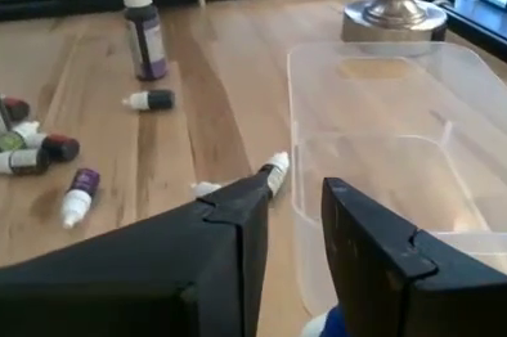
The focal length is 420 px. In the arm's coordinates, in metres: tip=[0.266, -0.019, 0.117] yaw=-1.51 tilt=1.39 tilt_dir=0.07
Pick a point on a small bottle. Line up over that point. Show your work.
Small bottle: at (142, 12)
Where the gripper would land: below the picture
Error right in the picture: about -0.131 m
Error up in the picture: about 0.324 m
Picture right, in the arm's axes = (cos(yaw), sin(yaw)) = (cos(-1.51), sin(-1.51)) = (0.061, -0.998)
Picture up, in the arm's axes = (-sin(yaw), cos(yaw)) = (0.998, 0.061)
Move = error right * picture right + error up * picture up = -0.131 * (0.061, -0.998) + 0.324 * (0.998, 0.061) = (0.315, 0.151) m
New position = tip + move = (0.266, -0.019) + (0.315, 0.151) = (0.581, 0.132) m
Distance to move = sqrt(0.315^2 + 0.151^2) = 0.349 m
Lined up already (within 0.02 m)? 0.349 >= 0.02, so no
